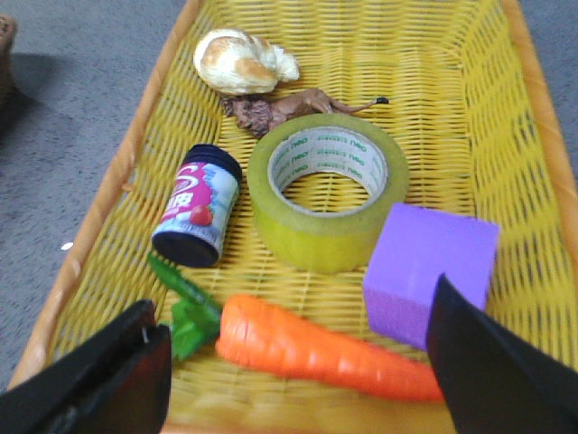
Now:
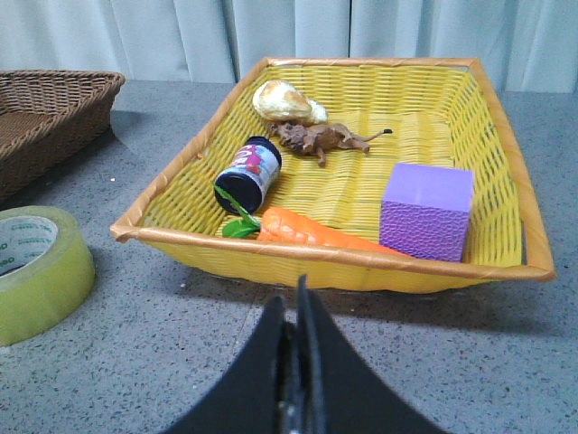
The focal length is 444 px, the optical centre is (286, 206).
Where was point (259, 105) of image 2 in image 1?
[203, 75]
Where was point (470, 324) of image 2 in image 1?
out of view
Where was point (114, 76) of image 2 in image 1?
[1, 24]
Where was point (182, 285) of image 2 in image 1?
hidden
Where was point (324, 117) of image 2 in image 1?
[295, 73]
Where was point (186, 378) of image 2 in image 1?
out of view
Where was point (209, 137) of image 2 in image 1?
[136, 148]
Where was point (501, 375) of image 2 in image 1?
out of view
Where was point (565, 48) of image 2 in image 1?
out of view
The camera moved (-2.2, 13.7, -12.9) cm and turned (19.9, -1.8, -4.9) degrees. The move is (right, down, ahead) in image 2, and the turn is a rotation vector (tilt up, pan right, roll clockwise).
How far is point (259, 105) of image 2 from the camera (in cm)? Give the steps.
Same point in image 1: (203, 75)
Lens distortion: small
Corrected for the turn = (203, 75) rotated by (-19.9, 1.8, 4.9) degrees = (225, 227)
Disparity in y = 227 - 105 = 122 px
Pixels from centre = 227 - 206 = 21 px
Depth = (focal length · move down - pixels from centre · move ahead) / disparity = (444 · 13.7 - 21 · (-12.9)) / 122 = (6082.8 - (-270.9)) / 122 = 6353.7 / 122 = 52.1 cm
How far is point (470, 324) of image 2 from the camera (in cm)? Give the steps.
Same point in image 1: out of view, so can't triangulate
Depth ≈ 31.6 cm
